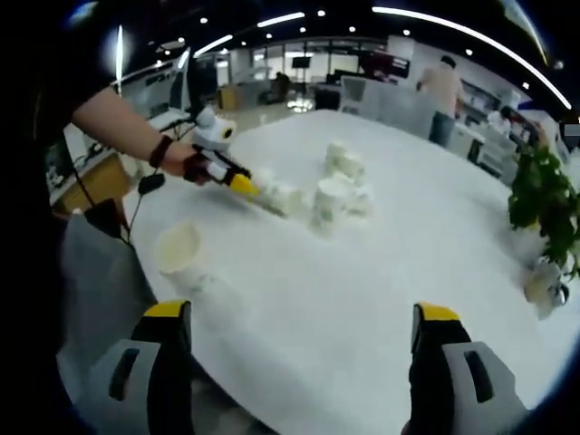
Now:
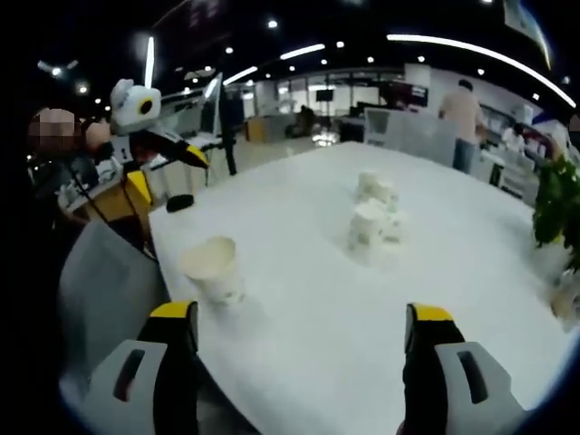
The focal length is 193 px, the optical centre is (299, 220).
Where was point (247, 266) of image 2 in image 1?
[217, 246]
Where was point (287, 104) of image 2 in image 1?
[262, 71]
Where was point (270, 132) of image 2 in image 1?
[243, 100]
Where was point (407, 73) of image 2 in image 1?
[389, 45]
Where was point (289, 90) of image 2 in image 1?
[265, 57]
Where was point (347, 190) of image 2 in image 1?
[316, 162]
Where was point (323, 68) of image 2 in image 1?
[301, 36]
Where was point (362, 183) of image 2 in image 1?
[329, 155]
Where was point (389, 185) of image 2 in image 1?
[356, 158]
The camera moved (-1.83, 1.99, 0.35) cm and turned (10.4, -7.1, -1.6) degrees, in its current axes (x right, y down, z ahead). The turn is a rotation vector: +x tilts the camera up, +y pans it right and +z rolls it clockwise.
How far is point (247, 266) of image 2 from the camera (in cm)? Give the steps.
Match in image 1: (217, 246)
Lens distortion: too large to triangulate
Depth by eye ≈ 30.7 cm
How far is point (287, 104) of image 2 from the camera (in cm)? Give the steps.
Match in image 1: (262, 71)
Lens distortion: too large to triangulate
Depth by eye ≈ 520.1 cm
